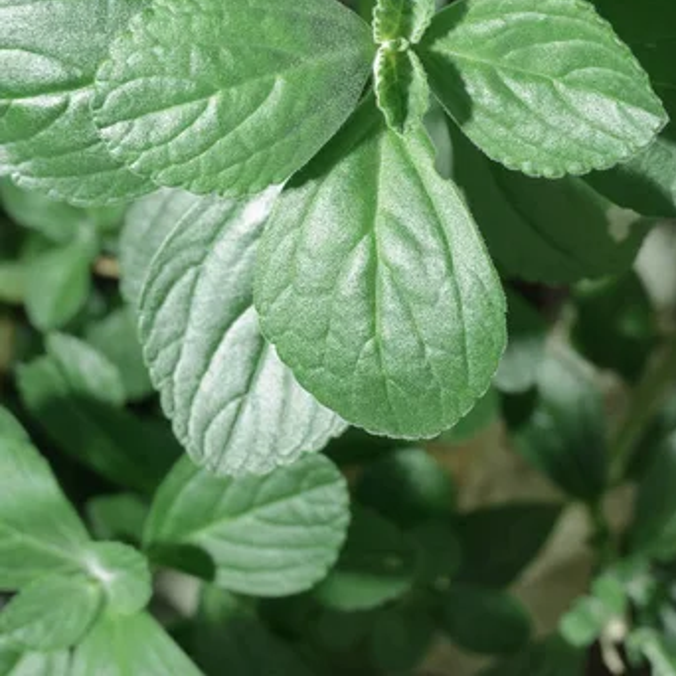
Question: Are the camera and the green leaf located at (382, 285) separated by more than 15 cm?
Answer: Yes

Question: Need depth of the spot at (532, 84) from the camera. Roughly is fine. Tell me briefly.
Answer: Somewhere near 30 cm.

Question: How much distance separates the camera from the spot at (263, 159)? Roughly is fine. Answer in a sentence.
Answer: The spot at (263, 159) sits about 30 cm away.

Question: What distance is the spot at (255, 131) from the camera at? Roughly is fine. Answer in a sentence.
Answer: It's about 30 cm away.

